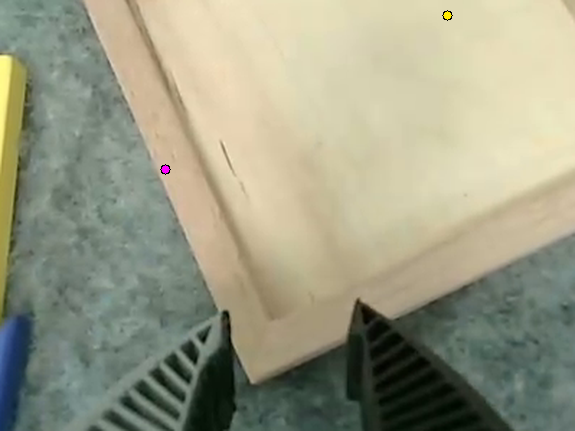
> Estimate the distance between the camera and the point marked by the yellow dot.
about 155 mm
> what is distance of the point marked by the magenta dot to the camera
about 153 mm
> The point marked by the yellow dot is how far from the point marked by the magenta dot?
about 76 mm
